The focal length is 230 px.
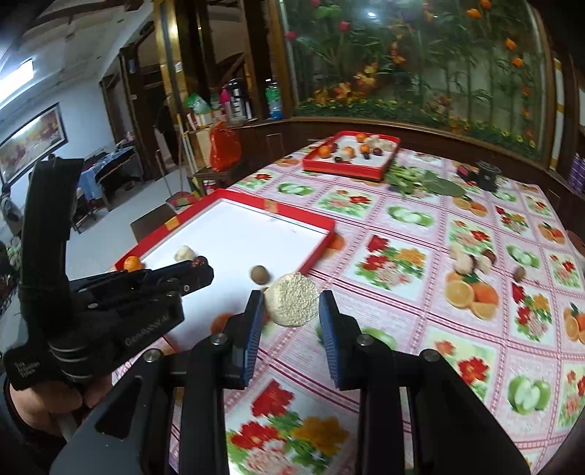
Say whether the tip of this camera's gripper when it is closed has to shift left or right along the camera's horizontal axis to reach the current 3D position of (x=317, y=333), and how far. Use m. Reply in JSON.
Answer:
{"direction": "right", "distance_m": 0.023}

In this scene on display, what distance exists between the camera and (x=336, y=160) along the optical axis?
1.520ft

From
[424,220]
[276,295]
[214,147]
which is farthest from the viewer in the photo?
[214,147]

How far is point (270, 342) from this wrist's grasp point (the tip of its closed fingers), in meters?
0.080

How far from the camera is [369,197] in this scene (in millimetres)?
359

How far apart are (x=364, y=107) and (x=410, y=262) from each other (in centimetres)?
110.0

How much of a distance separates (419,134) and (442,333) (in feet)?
3.457

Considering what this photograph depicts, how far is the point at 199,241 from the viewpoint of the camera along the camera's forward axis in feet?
1.006

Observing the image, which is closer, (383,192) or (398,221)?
(398,221)

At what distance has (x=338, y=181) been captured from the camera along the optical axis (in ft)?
1.375

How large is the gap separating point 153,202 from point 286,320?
8.639 ft

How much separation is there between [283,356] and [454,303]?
0.179 meters

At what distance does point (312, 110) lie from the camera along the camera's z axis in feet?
3.818

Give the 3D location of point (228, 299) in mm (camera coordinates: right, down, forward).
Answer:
(-64, 61, 223)

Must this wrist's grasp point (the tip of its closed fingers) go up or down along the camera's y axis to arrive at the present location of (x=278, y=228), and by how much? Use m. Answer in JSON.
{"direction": "up", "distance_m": 0.054}

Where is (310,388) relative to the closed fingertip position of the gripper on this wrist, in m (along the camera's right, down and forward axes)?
(0.015, 0.078, 0.018)

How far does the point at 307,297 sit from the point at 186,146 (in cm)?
193.4

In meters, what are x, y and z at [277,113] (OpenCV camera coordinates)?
(-0.074, -0.783, 1.220)

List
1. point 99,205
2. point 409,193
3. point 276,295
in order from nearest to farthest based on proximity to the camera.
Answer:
point 276,295
point 409,193
point 99,205

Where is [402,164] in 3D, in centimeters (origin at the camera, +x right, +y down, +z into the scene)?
(26.4, -17.9, 45.9)

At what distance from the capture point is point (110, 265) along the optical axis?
139.2cm

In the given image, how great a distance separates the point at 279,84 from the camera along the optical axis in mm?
1095

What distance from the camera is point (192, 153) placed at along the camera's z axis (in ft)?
5.533

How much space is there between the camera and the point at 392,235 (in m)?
0.274

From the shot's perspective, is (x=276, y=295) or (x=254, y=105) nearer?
(x=276, y=295)

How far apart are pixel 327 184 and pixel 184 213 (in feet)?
0.857

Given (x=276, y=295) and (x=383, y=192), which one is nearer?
(x=276, y=295)
